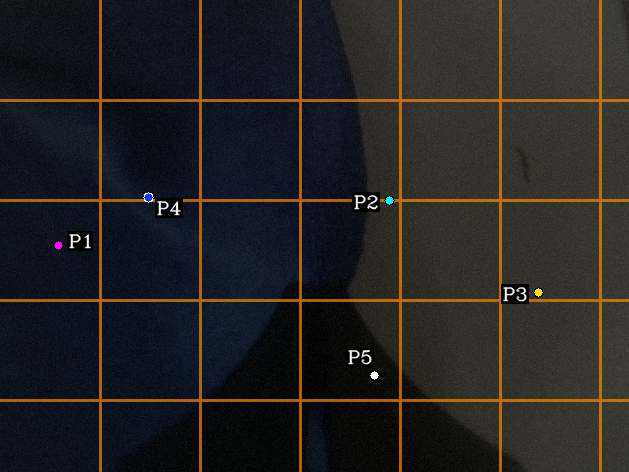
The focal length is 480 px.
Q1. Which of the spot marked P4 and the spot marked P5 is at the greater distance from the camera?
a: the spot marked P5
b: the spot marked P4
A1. b

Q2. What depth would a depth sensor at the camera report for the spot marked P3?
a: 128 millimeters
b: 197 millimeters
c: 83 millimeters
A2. b

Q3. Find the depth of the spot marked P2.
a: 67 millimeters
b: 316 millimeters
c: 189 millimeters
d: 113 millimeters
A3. c

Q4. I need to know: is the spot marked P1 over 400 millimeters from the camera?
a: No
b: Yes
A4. a

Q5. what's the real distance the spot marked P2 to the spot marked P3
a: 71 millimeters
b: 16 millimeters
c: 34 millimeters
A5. a

